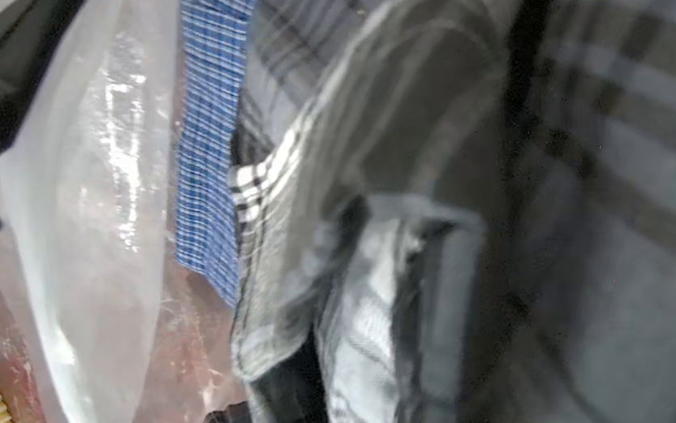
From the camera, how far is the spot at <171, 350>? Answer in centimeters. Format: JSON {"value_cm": 43.7}
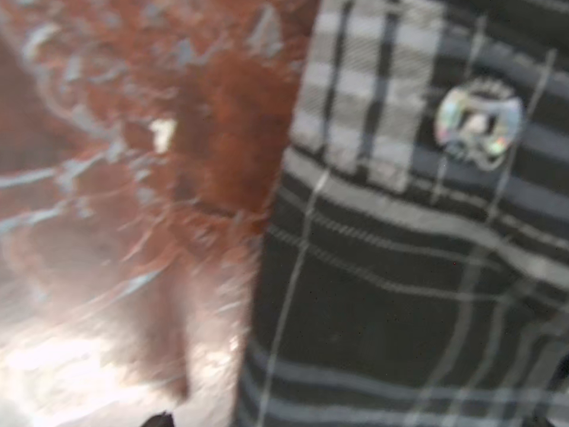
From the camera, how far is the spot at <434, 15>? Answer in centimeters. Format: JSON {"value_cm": 5.8}
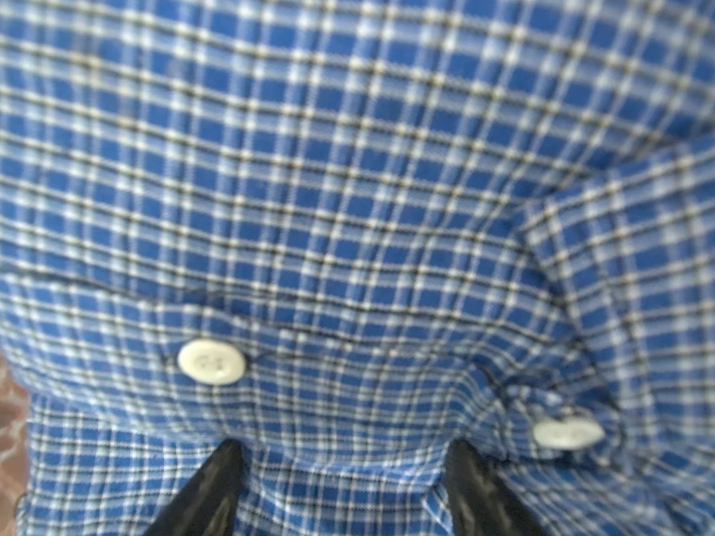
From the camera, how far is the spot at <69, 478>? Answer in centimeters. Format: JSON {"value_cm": 8.8}
